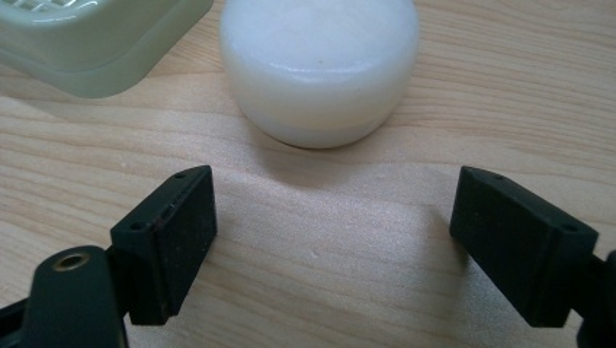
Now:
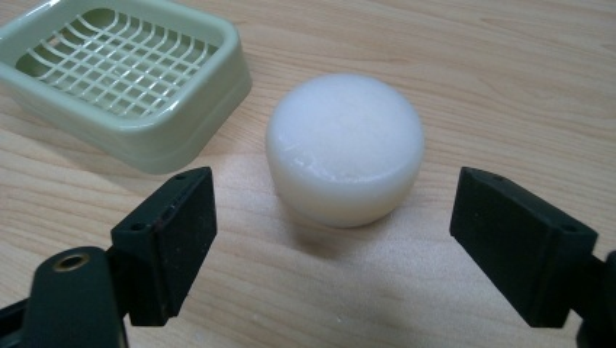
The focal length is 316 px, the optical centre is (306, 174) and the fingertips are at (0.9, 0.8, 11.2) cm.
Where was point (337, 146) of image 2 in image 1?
[306, 31]
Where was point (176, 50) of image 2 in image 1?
out of view
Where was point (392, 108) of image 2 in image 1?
out of view
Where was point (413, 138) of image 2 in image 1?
[405, 20]
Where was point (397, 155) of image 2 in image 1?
[385, 39]
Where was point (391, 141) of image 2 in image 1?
[377, 23]
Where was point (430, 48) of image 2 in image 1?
out of view
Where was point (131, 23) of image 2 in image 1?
out of view
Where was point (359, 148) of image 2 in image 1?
[335, 32]
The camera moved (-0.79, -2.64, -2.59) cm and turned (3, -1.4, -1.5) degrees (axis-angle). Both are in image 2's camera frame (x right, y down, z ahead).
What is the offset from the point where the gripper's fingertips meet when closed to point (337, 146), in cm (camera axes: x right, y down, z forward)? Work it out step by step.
Same point in image 1: (306, 31)
Lens distortion: small
Without the rotation = (306, 31) rotated by (-3, 1.4, 1.5) degrees = (317, 51)
Parallax in y = 51 - 146 = -95 px
Pixels from centre = 51 - 174 = -123 px
Depth = (focal length * move down - pixels from centre * move ahead) / parallax = (316 * (-2.64) - (-123) * (-2.59)) / (-95) = (-834.24 - 318.57) / (-95) = -1152.81 / (-95) = 12.1 cm
Right of the camera = (x - centre x) * depth / focal length = (337 - 306) * 12.1 / 316 = 1.2 cm
Down from the camera = (y - centre y) * depth / focal length = (146 - 174) * 12.1 / 316 = -1.1 cm
From the fingertips = (right, down, depth) - fingertips = (1.2, -1.1, 12.1) - (0.9, 0.8, 11.2) = (0.3, -1.9, 0.9) cm
Between the fingers? maybe
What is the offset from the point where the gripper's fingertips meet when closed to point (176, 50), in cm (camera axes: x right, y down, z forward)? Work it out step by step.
Same point in image 1: out of view, so can't triangulate
Estimated depth ~ 18.1 cm
Right of the camera = (x - centre x) * depth / focal length = (176 - 306) * 18.1 / 316 = -7.4 cm
Down from the camera = (y - centre y) * depth / focal length = (50 - 174) * 18.1 / 316 = -7.1 cm
From the fingertips = (right, down, depth) - fingertips = (-7.4, -7.1, 18.1) - (0.9, 0.8, 11.2) = (-8.3, -7.9, 6.9) cm
Between the fingers? no
